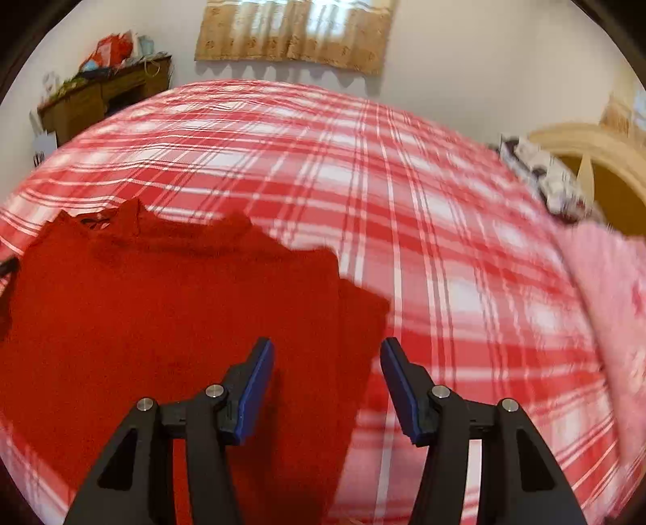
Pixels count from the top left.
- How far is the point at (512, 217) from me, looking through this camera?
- 381 millimeters.
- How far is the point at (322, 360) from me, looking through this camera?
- 151 millimeters.
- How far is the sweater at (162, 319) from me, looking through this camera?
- 146 millimeters.
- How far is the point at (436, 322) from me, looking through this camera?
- 201 millimeters.
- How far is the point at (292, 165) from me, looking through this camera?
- 311 millimeters.
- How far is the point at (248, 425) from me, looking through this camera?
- 69 millimeters.
